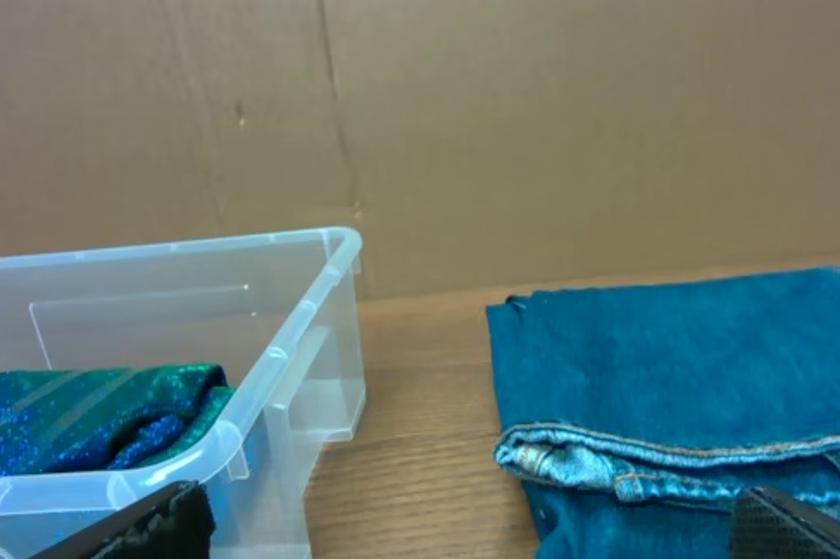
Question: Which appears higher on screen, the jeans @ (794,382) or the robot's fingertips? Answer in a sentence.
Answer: In the picture, the jeans @ (794,382) appears higher than the robot's fingertips.

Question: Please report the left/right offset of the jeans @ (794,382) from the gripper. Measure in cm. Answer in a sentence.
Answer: The off-center distance of the jeans @ (794,382) from the gripper centerline is 19.3 cm right.

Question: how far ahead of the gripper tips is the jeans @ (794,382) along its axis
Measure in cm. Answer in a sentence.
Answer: Projected onto the approach axis, the distance from the fingertips to the jeans @ (794,382) comes to 21.4 cm.

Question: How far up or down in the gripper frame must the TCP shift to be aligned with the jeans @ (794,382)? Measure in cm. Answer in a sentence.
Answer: In the tool frame, the vertical correction needed to align with the jeans @ (794,382) is 10.7 cm down.

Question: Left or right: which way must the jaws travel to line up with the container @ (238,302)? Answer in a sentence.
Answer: The container is positioned to the gripper's left.

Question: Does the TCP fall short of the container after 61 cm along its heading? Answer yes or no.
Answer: no

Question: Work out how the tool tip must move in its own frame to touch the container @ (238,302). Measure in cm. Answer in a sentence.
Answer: The TCP reaches the container @ (238,302) after a tool-frame translation of 18.8 cm left, 11.2 cm down and 33.8 cm forward.

